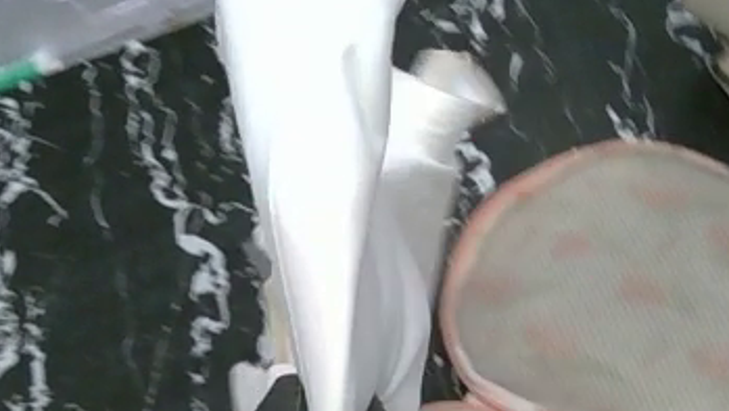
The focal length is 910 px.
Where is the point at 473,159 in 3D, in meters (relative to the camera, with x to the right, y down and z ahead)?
(0.064, -0.026, 0.542)

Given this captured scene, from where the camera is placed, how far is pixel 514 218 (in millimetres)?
507

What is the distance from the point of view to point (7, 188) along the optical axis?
602 millimetres

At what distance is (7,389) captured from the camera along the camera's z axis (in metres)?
0.53

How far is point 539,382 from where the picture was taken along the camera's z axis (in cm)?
45.5

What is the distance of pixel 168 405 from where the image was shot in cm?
50.8

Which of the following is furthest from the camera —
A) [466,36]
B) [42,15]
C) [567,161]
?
[42,15]

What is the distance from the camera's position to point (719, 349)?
0.45 m

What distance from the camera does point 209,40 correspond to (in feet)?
2.04

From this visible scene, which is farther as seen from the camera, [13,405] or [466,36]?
[466,36]

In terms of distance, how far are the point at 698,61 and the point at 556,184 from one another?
0.383 feet

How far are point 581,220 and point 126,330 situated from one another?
27.2cm

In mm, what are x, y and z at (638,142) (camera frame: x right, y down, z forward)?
(155, -35, 520)

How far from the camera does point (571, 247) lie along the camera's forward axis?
0.49 meters

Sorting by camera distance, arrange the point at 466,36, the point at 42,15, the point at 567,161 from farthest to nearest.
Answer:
the point at 42,15 > the point at 466,36 > the point at 567,161

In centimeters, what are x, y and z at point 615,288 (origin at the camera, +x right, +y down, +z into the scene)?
(12.9, 4.4, 46.8)

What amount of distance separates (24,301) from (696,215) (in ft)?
1.32

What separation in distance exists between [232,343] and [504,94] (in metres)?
0.22

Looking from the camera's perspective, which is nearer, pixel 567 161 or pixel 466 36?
pixel 567 161

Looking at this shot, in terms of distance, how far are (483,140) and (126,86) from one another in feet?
0.81

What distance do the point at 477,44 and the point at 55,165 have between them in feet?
0.94

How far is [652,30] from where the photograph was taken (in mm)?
557
